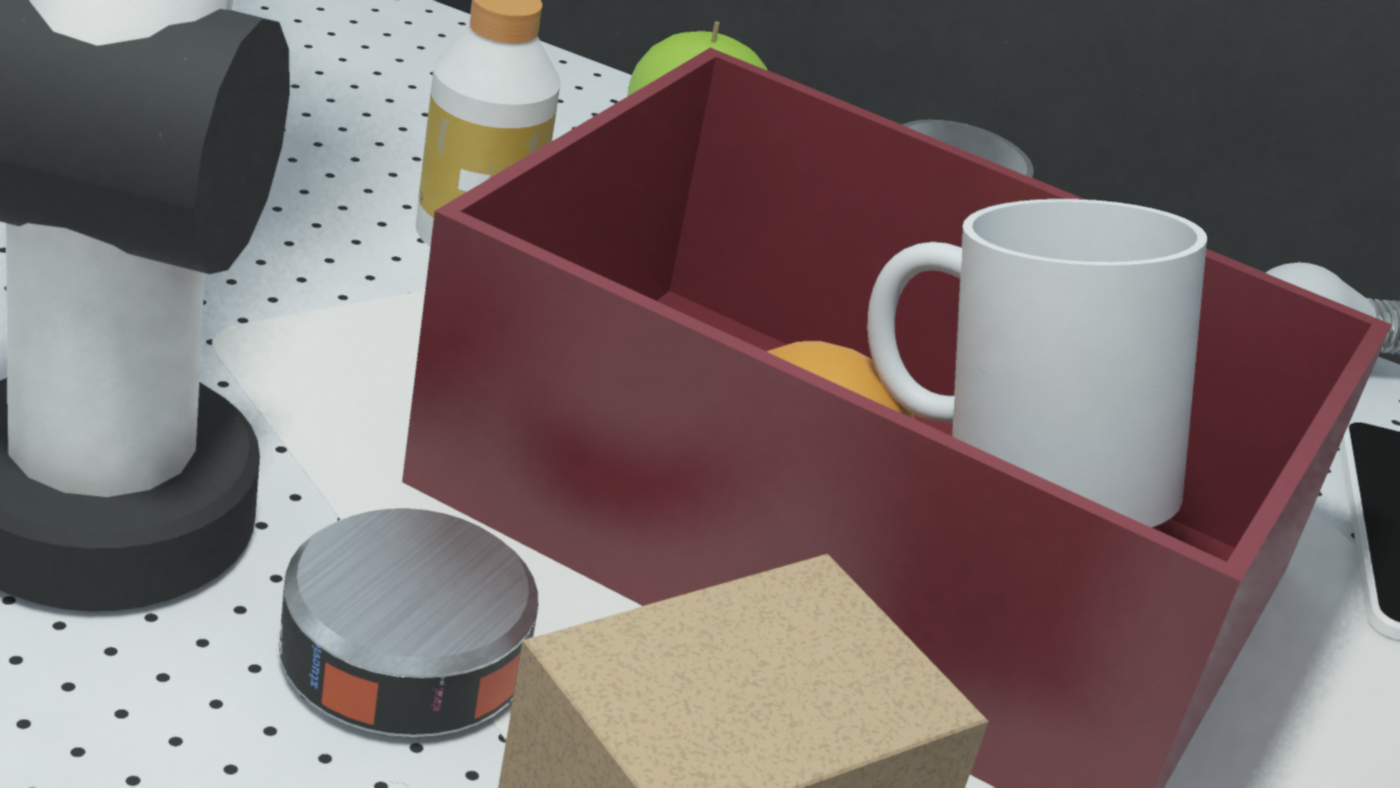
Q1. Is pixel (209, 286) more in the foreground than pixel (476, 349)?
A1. No

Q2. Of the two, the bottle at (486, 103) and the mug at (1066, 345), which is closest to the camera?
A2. mug

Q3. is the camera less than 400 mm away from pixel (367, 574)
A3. No

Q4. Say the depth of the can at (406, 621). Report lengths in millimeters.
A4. 675

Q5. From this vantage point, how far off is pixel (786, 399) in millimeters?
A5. 685

